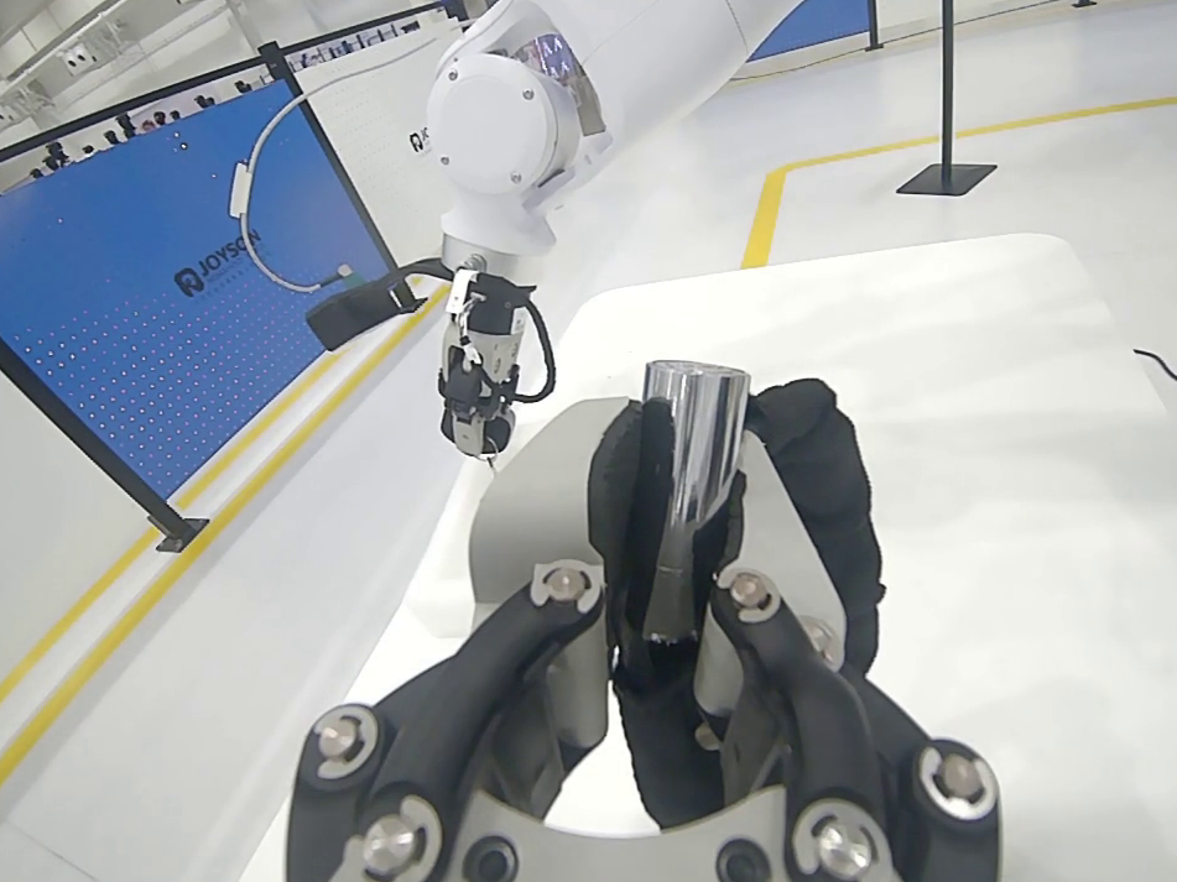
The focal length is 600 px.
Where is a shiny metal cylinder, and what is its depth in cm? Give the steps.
Pixel: (698, 401)
Opposite edges: (690, 638), (697, 362)
Size in the image = √((697 - 690)² + (638 - 362)²) = 276 px
Real size ≈ 5.1 cm
Depth = focal length × real size / size in the image = 600 × 5.1 / 276 = 11.1 cm
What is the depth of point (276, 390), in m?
2.30
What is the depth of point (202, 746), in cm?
123.6
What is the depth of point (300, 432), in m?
2.27
